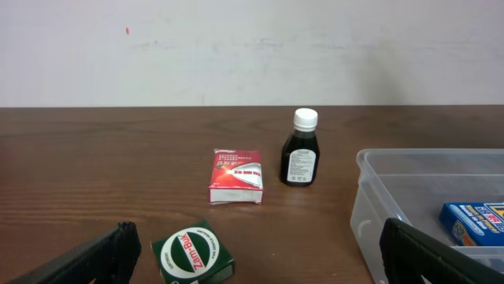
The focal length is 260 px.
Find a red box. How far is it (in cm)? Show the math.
Position in the image: (237, 173)
Edge pixels: (212, 176), (262, 177)
Apparent span = sqrt((262 - 212)^2 + (177 - 176)^2) = 50 px
Real span ≈ 6.6 cm
Depth = focal length * real span / apparent span = 260 * 6.6 / 50 = 34.3 cm
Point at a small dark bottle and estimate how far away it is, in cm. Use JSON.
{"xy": [300, 150], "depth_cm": 34.1}
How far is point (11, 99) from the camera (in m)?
0.557
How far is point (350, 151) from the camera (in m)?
0.461
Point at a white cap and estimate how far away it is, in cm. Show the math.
Position in the image: (305, 114)
Edge pixels: (305, 108), (305, 131)
Apparent span = 131 - 108 = 23 px
Real span ≈ 3.1 cm
Depth = focal length * real span / apparent span = 260 * 3.1 / 23 = 35.0 cm
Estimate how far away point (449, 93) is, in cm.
64.3
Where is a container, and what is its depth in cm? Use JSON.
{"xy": [413, 180], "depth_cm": 29.0}
